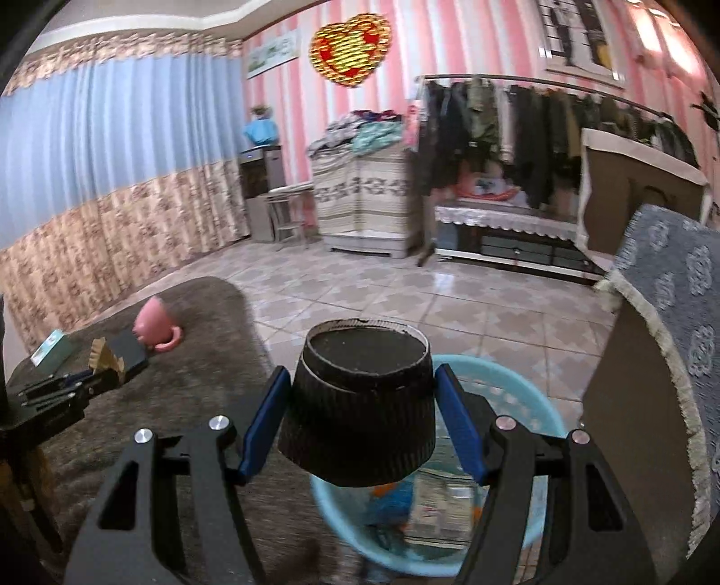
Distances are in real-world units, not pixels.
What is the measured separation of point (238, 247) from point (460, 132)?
2.37 m

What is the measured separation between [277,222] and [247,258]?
530 millimetres

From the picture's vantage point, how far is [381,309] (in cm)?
140.2

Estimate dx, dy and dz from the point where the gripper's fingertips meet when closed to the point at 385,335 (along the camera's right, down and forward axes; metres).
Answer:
(0.011, -0.017, 0.005)

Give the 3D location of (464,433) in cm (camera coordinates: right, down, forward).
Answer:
(3.2, 4.3, 7.4)

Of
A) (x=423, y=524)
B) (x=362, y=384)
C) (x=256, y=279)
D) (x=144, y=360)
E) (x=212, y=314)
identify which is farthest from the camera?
(x=256, y=279)

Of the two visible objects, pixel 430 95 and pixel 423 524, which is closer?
pixel 423 524

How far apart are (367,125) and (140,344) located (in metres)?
1.96

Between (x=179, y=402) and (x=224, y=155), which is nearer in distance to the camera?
(x=179, y=402)

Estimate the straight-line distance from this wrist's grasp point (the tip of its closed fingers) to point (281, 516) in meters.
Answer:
0.16

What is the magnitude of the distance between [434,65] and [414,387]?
95.15 inches

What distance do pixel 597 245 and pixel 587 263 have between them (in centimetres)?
34.6

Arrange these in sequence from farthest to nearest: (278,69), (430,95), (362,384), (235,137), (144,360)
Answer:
(235,137) → (278,69) → (430,95) → (144,360) → (362,384)

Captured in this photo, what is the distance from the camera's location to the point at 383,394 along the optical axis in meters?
0.10

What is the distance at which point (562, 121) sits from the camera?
3.382ft

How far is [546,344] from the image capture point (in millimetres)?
1019

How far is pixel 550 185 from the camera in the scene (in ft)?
4.20

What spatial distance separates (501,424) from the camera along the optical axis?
0.07 metres

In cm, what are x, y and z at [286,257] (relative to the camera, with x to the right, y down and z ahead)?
(-63.1, -32.4, 227.7)

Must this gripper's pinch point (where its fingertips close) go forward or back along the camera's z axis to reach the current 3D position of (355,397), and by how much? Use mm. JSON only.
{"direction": "back", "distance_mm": 32}

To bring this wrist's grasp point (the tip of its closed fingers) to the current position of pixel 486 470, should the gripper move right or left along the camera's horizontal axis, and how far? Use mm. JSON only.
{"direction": "right", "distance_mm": 31}

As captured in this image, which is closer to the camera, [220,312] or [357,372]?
[357,372]

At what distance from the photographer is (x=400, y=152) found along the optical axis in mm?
1645

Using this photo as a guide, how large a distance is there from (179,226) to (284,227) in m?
1.09

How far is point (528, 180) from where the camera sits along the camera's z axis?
132.5 cm

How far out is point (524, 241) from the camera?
1.59 meters

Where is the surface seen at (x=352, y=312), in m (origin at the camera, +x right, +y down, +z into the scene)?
(-0.048, 0.084, 1.412)
